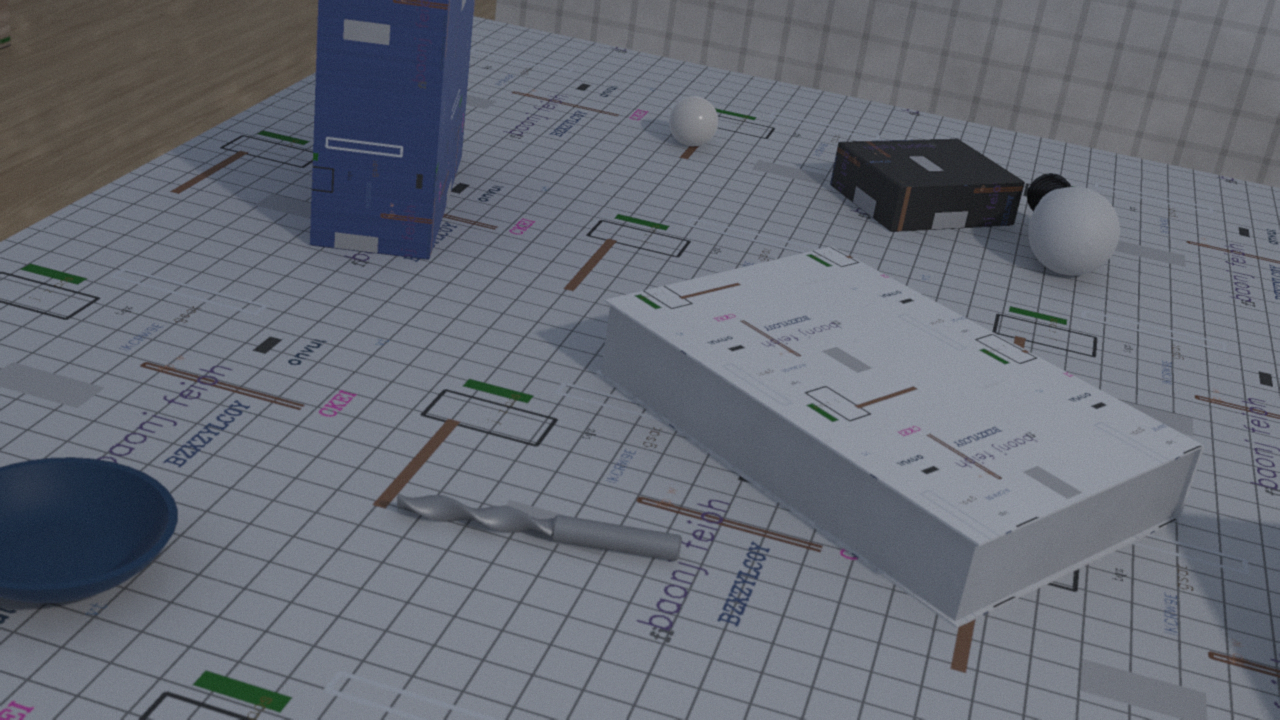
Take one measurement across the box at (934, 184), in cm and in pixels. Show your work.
True size ~ 10.8 cm
Endpoints: (833, 187), (1024, 182)
Size in pixels = sqrt((1024 - 833)**2 + (187 - 182)**2) = 191 px
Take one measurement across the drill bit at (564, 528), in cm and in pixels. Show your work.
True size ~ 10.2 cm
Endpoints: (397, 501), (680, 548)
Size in pixels = sqrt((680 - 397)**2 + (548 - 501)**2) = 287 px
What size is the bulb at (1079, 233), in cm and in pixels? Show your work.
True size ~ 4.6 cm
Endpoints: (1033, 212), (1114, 250)
Size in pixels = sqrt((1114 - 1033)**2 + (250 - 212)**2) = 89 px
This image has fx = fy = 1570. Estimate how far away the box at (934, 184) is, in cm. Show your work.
Depth = focal length * true size / size in pixels = 1570 * 10.8 / 191 = 88.8 cm
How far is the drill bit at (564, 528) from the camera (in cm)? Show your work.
Depth = focal length * true size / size in pixels = 1570 * 10.2 / 287 = 55.8 cm
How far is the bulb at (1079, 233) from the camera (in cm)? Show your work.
Depth = focal length * true size / size in pixels = 1570 * 4.6 / 89 = 81.1 cm
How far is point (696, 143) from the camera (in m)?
0.947
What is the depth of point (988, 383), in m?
0.640
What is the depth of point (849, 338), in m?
0.661
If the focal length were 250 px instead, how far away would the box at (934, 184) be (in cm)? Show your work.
Depth = focal length * true size / size in pixels = 250 * 10.8 / 191 = 14.1 cm
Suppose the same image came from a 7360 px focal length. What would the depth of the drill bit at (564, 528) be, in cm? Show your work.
Depth = focal length * true size / size in pixels = 7360 * 10.2 / 287 = 261.6 cm
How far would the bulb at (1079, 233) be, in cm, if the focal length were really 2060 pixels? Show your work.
Depth = focal length * true size / size in pixels = 2060 * 4.6 / 89 = 106.5 cm
